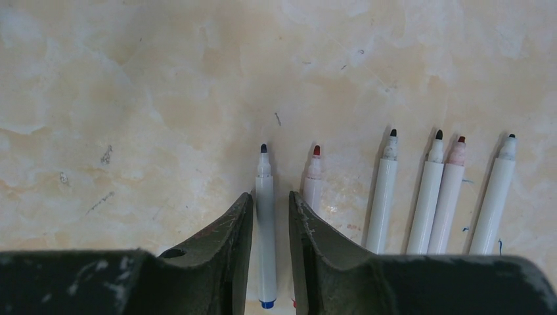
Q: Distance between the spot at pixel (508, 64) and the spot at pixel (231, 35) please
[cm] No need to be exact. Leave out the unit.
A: 15
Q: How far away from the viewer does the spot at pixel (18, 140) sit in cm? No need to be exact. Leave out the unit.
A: 14
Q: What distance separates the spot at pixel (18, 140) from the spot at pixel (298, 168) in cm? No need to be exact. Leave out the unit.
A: 14
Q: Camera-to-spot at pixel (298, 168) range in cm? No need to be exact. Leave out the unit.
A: 15
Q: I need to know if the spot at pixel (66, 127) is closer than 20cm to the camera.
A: Yes
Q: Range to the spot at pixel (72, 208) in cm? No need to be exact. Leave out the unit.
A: 15
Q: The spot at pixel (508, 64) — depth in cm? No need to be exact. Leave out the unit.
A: 15
